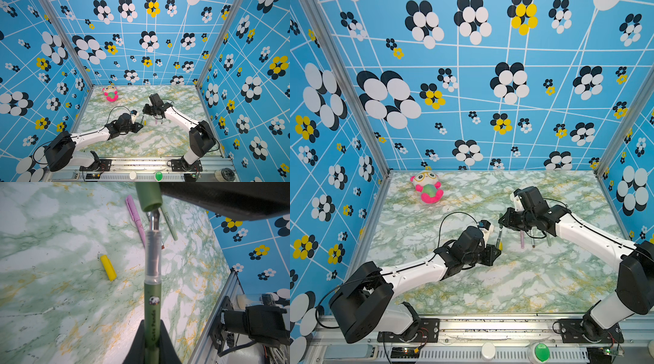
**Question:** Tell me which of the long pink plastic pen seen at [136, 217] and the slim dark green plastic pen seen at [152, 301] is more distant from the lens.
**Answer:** long pink plastic pen

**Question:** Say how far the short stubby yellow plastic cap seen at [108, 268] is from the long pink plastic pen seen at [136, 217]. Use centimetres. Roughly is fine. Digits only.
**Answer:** 12

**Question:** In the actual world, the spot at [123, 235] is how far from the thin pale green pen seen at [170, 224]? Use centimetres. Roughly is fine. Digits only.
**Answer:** 15

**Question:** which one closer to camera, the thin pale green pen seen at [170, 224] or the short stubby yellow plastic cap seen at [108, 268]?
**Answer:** short stubby yellow plastic cap

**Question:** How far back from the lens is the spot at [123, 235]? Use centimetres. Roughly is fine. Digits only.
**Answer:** 21

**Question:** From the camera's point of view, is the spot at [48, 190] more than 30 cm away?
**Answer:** Nope.

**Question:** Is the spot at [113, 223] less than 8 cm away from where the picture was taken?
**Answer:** Nope.

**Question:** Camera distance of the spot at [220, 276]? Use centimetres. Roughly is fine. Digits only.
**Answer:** 43

